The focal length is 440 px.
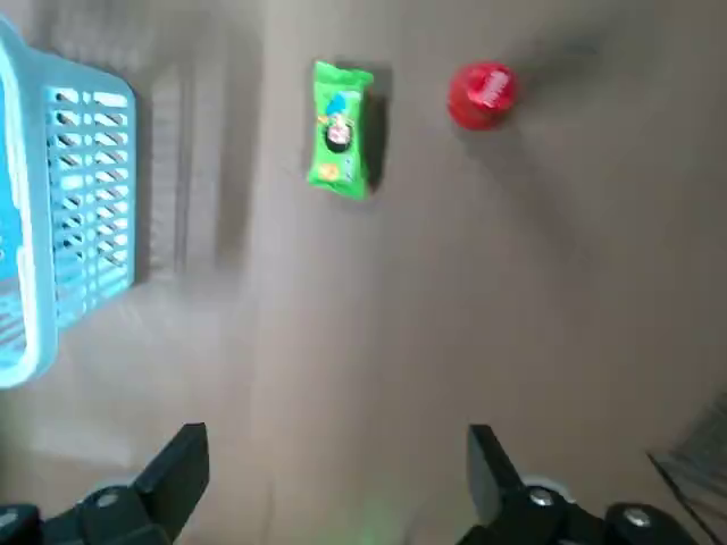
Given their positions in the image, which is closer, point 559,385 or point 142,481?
point 142,481

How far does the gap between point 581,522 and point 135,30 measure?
1.857 feet

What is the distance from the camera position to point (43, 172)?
1.133 ft

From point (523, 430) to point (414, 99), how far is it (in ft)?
1.34

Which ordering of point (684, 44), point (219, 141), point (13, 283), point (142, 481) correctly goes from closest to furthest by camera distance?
point (142, 481) < point (684, 44) < point (219, 141) < point (13, 283)

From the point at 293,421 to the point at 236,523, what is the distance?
219 millimetres

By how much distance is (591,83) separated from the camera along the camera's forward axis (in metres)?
0.41

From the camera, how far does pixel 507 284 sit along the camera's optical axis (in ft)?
1.59

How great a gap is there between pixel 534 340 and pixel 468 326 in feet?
0.25

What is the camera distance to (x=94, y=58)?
18.91 inches

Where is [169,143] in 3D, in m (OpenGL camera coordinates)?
(-0.222, 0.149, -0.496)

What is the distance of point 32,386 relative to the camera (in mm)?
641

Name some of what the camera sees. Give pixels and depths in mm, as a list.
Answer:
- snack (341,144): 437 mm
- cola cap (482,94): 271 mm

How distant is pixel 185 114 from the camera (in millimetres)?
483

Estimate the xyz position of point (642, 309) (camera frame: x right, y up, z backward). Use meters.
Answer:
(0.298, -0.038, -0.469)

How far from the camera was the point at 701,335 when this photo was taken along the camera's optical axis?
0.47 metres

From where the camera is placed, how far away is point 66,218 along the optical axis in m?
0.41

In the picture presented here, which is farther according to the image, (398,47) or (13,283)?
(13,283)
